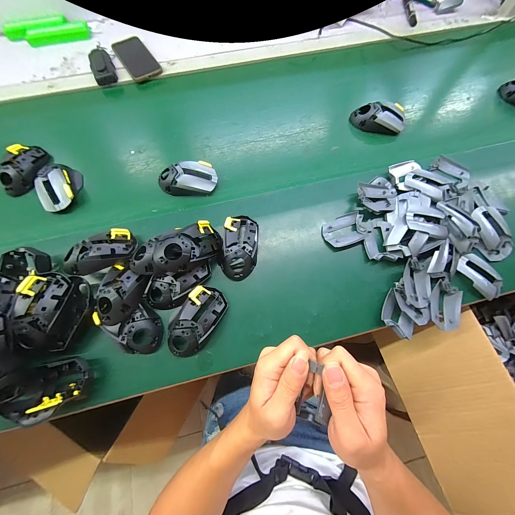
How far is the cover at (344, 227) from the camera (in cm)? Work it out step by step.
Opposite edges: (323, 240), (368, 222)
True size across the view ~ 9.2 cm
Apparent size = sqrt((368 - 323)**2 + (240 - 222)**2) = 48 px
Focal length ~ 220 px
Distance = focal length * true size / apparent size = 220 * 9.2 / 48 = 42.2 cm
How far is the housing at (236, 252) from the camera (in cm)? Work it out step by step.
Opposite edges: (243, 215), (236, 281)
True size across the view ~ 12.0 cm
Apparent size = sqrt((243 - 236)**2 + (281 - 215)**2) = 66 px
Distance = focal length * true size / apparent size = 220 * 12.0 / 66 = 40.0 cm
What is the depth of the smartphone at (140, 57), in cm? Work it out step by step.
Opposite edges: (124, 39), (152, 79)
True size across the view ~ 12.6 cm
Apparent size = sqrt((152 - 124)**2 + (79 - 39)**2) = 49 px
Distance = focal length * true size / apparent size = 220 * 12.6 / 49 = 56.6 cm
